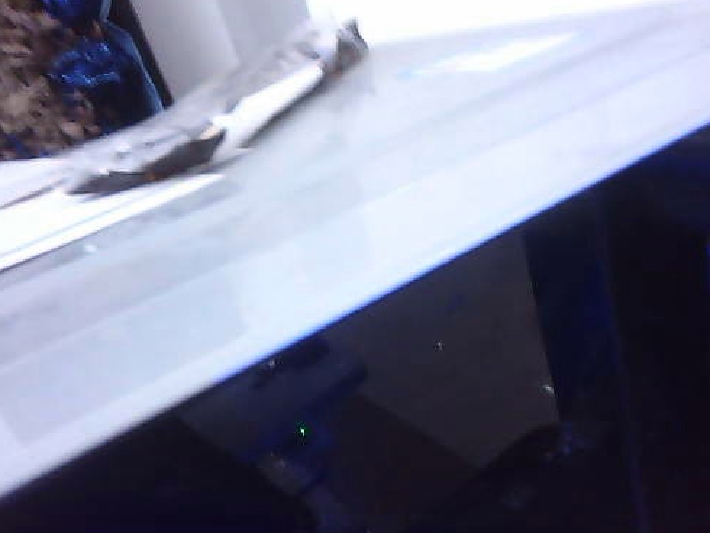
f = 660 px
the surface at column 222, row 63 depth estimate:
0.640 m
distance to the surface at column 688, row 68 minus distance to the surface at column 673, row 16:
-0.058 m
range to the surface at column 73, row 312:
0.104 m
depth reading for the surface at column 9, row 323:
0.107 m
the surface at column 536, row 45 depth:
0.216 m
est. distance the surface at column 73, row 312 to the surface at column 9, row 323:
0.012 m
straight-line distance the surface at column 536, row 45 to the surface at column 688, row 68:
0.084 m
